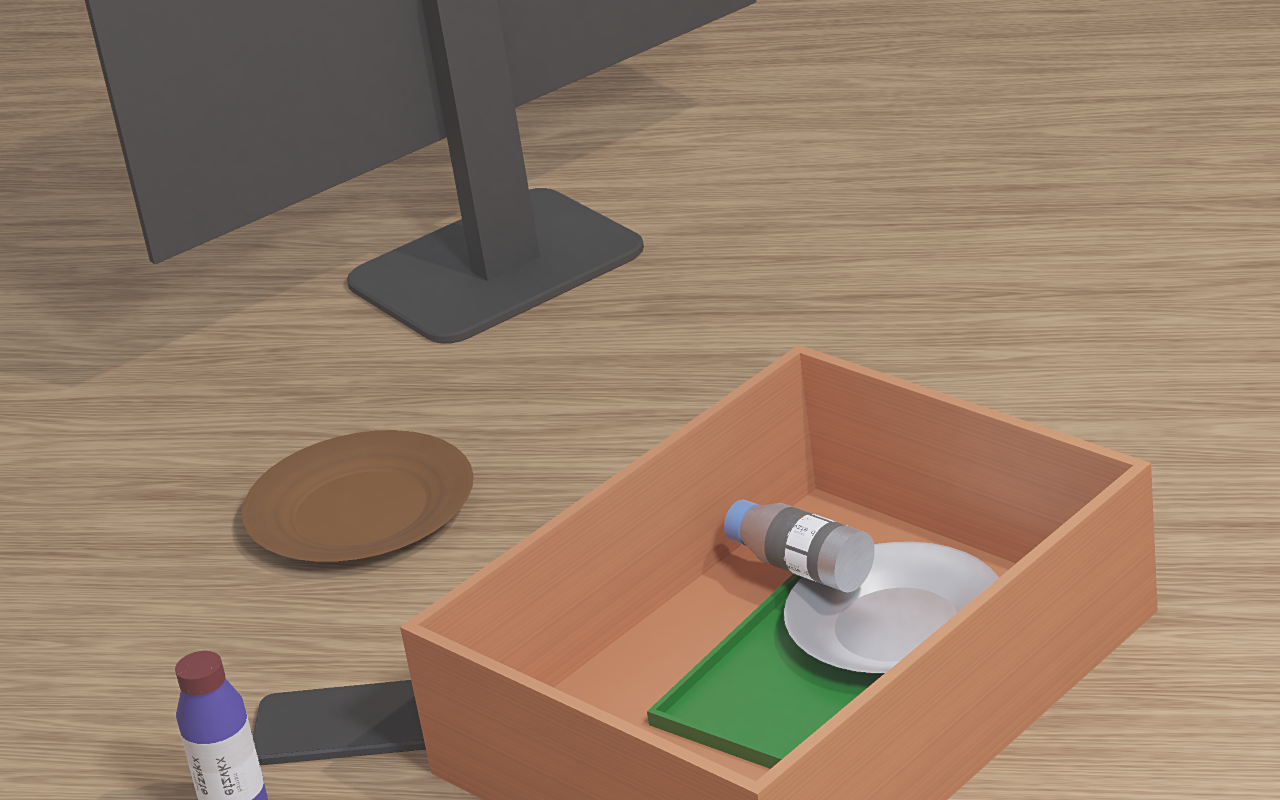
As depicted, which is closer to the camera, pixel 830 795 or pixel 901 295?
pixel 830 795

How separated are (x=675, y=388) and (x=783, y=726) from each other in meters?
0.455

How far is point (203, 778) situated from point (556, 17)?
824 mm

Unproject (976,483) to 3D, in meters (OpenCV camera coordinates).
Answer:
(0.233, 0.058, 1.997)

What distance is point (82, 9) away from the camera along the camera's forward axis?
310.2 cm

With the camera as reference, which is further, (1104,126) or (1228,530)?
(1104,126)

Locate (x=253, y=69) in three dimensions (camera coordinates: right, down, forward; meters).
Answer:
(-0.303, -0.259, 2.260)

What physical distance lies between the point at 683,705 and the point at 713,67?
1.002 meters

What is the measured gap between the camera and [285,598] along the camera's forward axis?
2095 mm

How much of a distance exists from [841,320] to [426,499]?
1.263 ft

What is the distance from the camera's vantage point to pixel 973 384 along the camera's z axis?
2221 mm

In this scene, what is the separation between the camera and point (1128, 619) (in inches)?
75.53

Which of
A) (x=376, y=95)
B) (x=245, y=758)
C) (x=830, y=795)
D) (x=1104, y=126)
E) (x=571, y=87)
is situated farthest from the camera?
(x=571, y=87)

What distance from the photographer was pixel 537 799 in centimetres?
182.1

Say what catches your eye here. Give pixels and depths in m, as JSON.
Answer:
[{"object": "monitor", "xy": [360, 104], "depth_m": 2.333}, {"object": "phone", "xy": [337, 723], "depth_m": 1.945}]

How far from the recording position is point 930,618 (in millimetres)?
1955

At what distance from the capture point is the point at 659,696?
193.2 centimetres

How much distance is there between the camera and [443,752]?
1874 millimetres
